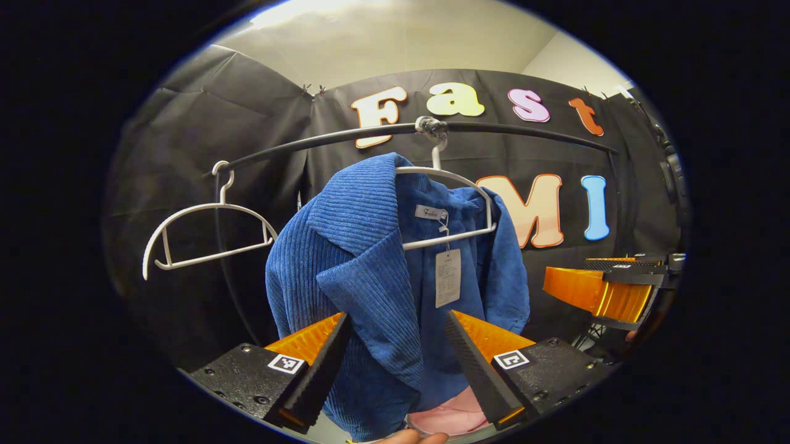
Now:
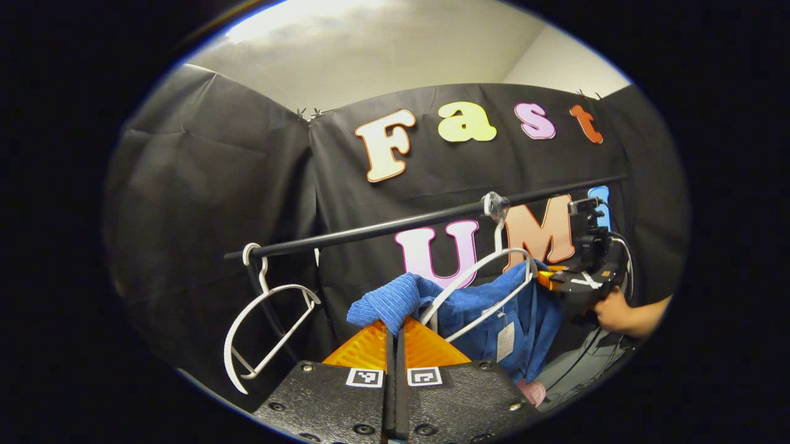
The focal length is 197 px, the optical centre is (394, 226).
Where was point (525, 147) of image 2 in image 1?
[514, 126]
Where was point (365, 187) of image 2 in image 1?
[353, 152]
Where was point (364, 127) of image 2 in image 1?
[360, 101]
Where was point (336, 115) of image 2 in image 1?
[337, 91]
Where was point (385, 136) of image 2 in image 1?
[377, 108]
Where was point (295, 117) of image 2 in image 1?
[300, 91]
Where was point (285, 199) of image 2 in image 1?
[276, 157]
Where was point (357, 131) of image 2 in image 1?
[353, 104]
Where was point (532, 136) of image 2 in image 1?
[523, 118]
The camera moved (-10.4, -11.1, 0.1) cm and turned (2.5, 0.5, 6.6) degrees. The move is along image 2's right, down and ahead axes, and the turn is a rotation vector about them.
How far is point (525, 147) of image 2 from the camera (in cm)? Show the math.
Same point in image 1: (514, 126)
Lens distortion: too large to triangulate
Estimated depth ~ 57.4 cm
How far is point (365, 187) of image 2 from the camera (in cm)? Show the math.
Same point in image 1: (353, 152)
Lens distortion: too large to triangulate
Estimated depth ~ 77.9 cm
